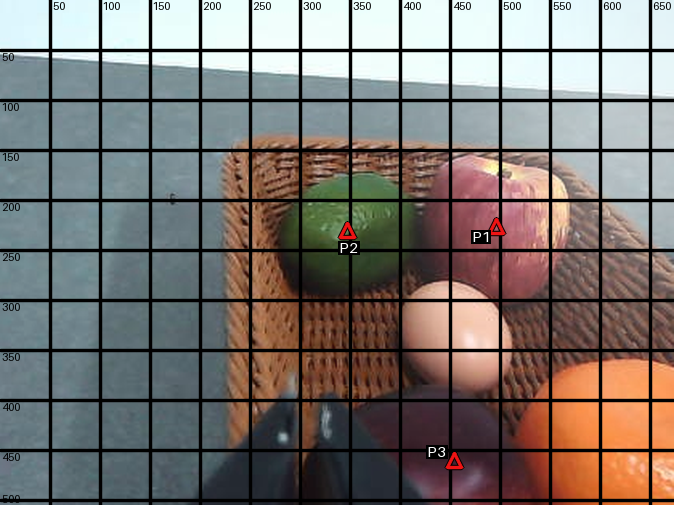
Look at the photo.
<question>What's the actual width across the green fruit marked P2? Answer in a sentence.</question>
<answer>The width of the green fruit marked P2 is 2.8 inches.</answer>
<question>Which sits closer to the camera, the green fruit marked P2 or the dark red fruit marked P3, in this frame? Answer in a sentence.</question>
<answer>Weighing the green fruit marked P2 against the dark red fruit marked P3 for camera distance, the nearer is the dark red fruit.</answer>
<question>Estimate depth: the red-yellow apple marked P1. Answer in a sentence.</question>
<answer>The depth of the red-yellow apple marked P1 is 13.4 inches.</answer>
